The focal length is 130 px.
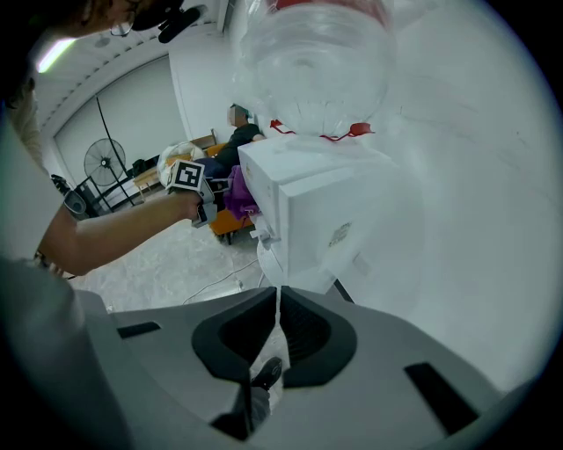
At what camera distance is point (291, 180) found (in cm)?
15.4

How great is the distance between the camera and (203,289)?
0.861 meters

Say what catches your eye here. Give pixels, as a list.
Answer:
- white water dispenser (325, 212)

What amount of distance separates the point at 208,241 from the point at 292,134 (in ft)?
4.029

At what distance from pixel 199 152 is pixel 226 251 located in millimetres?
1835

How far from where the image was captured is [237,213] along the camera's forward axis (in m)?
0.388

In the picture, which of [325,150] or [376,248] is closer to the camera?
[325,150]

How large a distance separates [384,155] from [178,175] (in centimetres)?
44.7

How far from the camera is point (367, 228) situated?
33.2 cm

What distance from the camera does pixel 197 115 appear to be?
180.9cm

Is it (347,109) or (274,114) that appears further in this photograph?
(274,114)

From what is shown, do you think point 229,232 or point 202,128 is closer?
point 229,232

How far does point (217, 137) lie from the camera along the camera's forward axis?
7.256 ft

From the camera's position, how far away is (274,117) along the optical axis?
0.203 metres

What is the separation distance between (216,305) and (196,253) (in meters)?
1.275

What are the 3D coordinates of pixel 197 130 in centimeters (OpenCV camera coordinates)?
(-163.7, -181.2, 199.3)

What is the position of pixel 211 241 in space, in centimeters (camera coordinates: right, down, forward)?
(-67.3, 16.3, 117.3)

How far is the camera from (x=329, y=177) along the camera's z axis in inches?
6.22
